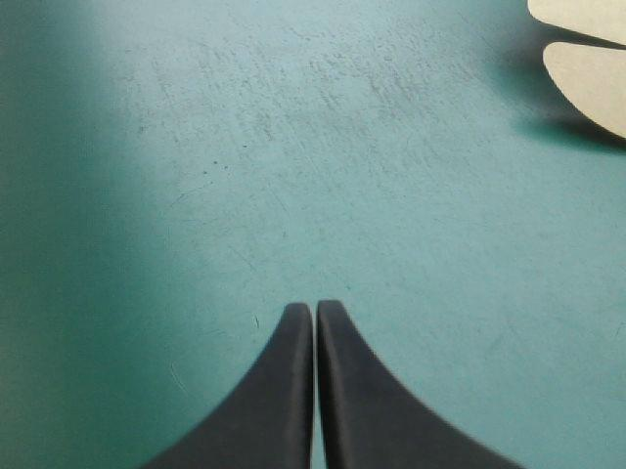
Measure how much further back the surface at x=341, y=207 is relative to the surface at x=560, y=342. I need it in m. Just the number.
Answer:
0.069
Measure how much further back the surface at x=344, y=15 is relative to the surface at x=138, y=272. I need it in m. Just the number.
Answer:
0.232
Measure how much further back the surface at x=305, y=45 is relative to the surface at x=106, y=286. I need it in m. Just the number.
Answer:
0.197
